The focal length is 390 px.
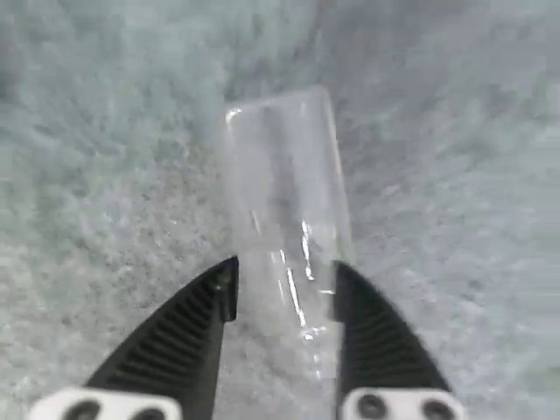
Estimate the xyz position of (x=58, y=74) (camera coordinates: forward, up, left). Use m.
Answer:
(0.151, 0.052, 0.088)

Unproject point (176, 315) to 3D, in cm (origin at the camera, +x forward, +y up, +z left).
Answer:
(10.4, -2.7, 2.9)

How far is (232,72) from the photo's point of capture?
15.2 cm

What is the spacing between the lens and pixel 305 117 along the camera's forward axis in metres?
0.158

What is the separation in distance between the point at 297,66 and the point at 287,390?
5.86 inches

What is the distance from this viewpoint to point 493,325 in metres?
0.188

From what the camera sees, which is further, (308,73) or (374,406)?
(308,73)

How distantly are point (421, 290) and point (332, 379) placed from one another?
0.201ft

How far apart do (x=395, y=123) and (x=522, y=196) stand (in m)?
0.065

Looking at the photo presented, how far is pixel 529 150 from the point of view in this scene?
0.539 ft

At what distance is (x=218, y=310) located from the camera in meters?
0.113

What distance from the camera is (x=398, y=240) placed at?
0.571 ft

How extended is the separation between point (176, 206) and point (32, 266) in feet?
0.226

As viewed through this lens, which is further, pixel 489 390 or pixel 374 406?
pixel 489 390

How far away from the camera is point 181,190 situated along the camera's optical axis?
164 mm

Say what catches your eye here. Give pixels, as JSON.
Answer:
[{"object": "clear bottle", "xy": [284, 202]}]

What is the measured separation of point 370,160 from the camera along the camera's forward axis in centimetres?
16.4
